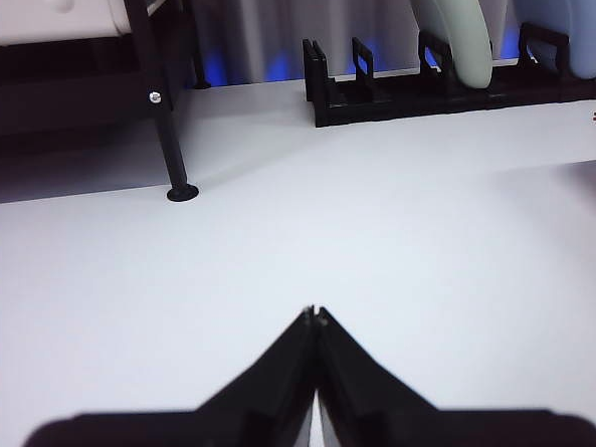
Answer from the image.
**Question:** depth check: the surface at 264,361 beyond the surface at 175,407?
A. No
B. Yes
**Answer:** A

**Question:** What's the as-the-crow-flies distance from the surface at 264,361 to the surface at 167,82?
A. 0.08 m
B. 0.33 m
C. 0.21 m
D. 0.13 m
**Answer:** B

**Question:** distance from camera to the surface at 227,333?
A. 0.28 m
B. 0.40 m
**Answer:** A

**Question:** How far from the camera would you say the surface at 167,82 is?
A. 0.25 m
B. 0.38 m
**Answer:** B

**Question:** Could you work out the distance between the surface at 227,333 and the surface at 535,129?
A. 1.55 m
B. 0.80 m
C. 0.41 m
D. 0.21 m
**Answer:** C

**Question:** please estimate depth for the surface at 535,129
A. 0.18 m
B. 0.50 m
C. 0.30 m
**Answer:** B

